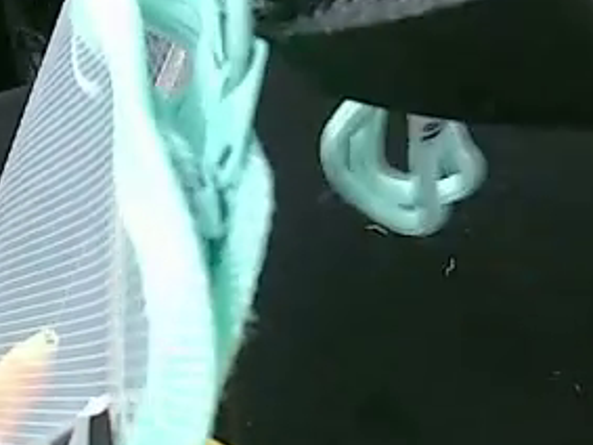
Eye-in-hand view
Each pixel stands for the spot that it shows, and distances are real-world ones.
measured distance the spot at pixel column 531, row 9 to the spot at pixel column 239, row 118 ... 4 centimeters
larger camera distance the spot at pixel column 466, row 255 or the spot at pixel column 531, row 9 ... the spot at pixel column 466, row 255
measured depth of the spot at pixel column 239, row 118 ... 14 centimeters
the spot at pixel column 453, row 234 vs the spot at pixel column 539, row 15 nearer ... the spot at pixel column 539, row 15
